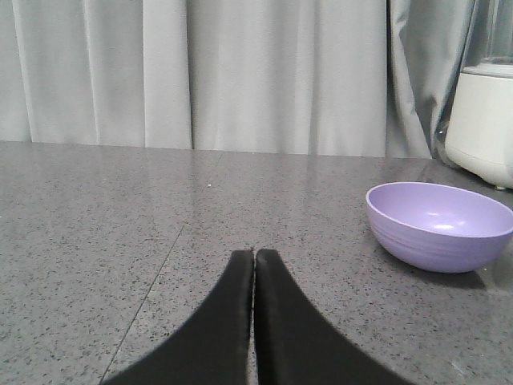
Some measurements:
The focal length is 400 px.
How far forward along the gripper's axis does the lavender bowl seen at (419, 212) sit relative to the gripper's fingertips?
Something like 30.0 cm.
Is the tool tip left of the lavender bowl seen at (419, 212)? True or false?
true
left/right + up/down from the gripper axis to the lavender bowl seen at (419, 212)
It's 18.7 cm to the right and 12.2 cm down.
